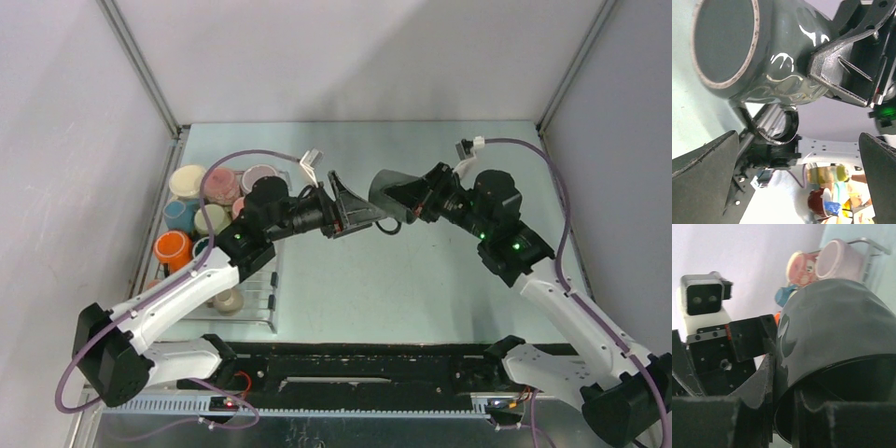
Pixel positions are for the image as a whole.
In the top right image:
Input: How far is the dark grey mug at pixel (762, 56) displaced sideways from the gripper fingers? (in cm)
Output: Probably 2.0 cm left.
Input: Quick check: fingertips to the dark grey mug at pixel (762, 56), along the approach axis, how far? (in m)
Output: Around 0.012 m forward.
